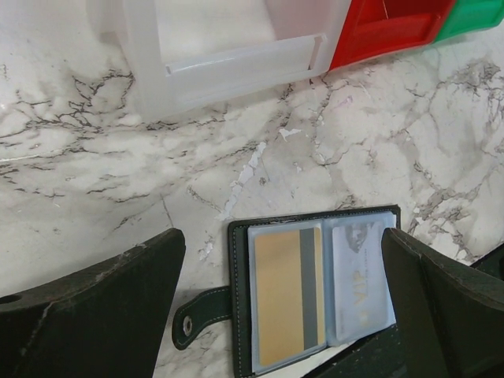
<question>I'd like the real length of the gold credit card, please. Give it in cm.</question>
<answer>Roughly 8.8cm.</answer>
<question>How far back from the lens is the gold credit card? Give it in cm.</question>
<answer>Roughly 23.1cm from the viewpoint.</answer>
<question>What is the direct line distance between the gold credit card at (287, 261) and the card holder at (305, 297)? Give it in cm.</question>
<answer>Approximately 3.1cm.</answer>
